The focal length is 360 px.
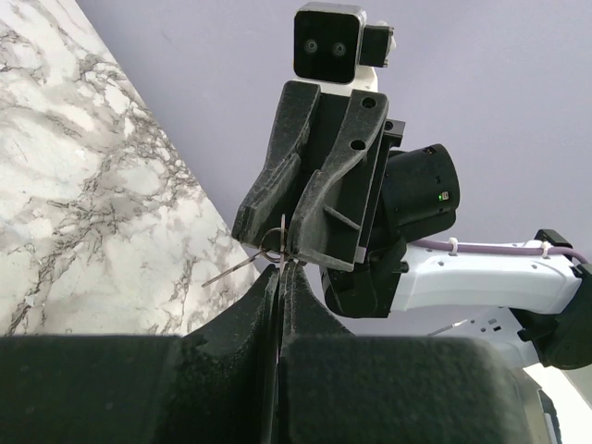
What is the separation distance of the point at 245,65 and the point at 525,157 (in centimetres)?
49.0

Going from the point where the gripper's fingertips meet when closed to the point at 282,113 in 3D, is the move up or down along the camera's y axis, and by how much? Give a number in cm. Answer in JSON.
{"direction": "up", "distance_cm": 8.1}

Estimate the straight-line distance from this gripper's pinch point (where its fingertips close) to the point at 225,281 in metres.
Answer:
0.424

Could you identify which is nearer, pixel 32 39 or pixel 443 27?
pixel 32 39

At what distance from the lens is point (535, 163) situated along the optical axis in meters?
0.611

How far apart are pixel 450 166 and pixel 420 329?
1.941 feet

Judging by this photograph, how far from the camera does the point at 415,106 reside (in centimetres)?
58.4

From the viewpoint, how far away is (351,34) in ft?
0.717

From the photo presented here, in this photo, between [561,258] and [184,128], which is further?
[184,128]

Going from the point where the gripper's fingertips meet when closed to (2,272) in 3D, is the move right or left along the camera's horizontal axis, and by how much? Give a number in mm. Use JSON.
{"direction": "left", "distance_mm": 204}

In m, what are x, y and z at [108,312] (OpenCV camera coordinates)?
(-0.173, 0.077, 0.326)

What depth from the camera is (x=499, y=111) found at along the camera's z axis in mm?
580

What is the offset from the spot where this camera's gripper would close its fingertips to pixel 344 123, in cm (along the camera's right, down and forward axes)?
(3.1, -7.3, 4.4)

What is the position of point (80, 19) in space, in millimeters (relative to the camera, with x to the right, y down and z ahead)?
(-303, -286, 495)

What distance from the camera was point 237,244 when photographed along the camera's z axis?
25.79 inches

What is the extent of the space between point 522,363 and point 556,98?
0.421 meters

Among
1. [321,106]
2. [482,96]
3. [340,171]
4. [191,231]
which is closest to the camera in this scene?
[340,171]

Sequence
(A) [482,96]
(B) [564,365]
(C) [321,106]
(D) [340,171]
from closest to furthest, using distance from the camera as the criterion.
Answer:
(D) [340,171], (C) [321,106], (B) [564,365], (A) [482,96]

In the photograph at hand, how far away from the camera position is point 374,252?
30.9cm

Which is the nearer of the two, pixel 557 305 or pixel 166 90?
pixel 557 305

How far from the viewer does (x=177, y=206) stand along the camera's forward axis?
0.518 metres

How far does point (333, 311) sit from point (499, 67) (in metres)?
0.478

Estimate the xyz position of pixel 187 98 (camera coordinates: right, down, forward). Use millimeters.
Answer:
(-184, -210, 592)

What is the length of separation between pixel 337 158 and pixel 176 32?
0.508m

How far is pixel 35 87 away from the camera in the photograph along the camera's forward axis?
1.193ft

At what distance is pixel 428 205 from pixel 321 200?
16.1 centimetres

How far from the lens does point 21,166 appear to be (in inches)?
12.13
